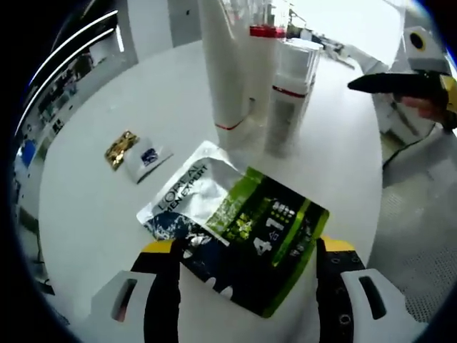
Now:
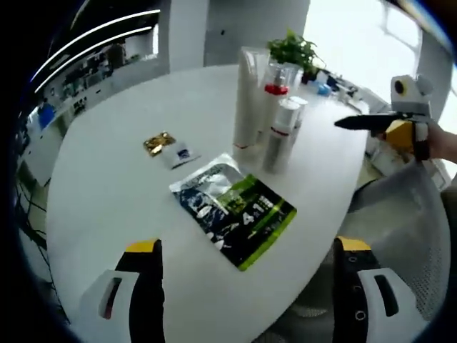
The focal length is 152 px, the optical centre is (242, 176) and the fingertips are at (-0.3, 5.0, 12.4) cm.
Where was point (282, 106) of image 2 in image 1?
[290, 49]
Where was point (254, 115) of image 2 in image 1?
[240, 74]
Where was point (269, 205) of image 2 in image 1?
[290, 215]
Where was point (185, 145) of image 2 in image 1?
[150, 142]
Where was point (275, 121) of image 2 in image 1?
[282, 75]
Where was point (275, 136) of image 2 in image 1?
[283, 100]
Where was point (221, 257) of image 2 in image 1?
[234, 308]
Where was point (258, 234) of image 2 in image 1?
[281, 264]
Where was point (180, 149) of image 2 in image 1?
[145, 150]
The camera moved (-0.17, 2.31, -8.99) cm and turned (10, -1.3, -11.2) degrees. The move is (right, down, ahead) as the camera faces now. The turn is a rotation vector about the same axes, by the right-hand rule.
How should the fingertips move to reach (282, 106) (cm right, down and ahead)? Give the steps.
Match in image 1: (290, 49)
Lens distortion: too large to triangulate
Depth: about 17.2 cm
Right of the camera: about 5.0 cm
Down from the camera: about -8.7 cm
From the fingertips = (right, down, depth) - fingertips = (5.0, -8.7, 17.2) - (-0.3, 5.0, 12.4) = (5.3, -13.7, 4.8) cm
Between the fingers? no
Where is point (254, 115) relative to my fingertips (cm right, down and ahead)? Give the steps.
Match in image 1: (240, 74)
Lens distortion: too large to triangulate
Depth: about 20.5 cm
Right of the camera: about 1.7 cm
Down from the camera: about -8.7 cm
From the fingertips = (right, down, depth) - fingertips = (1.7, -8.7, 20.5) - (-0.3, 5.0, 12.4) = (2.0, -13.7, 8.1) cm
Between the fingers? no
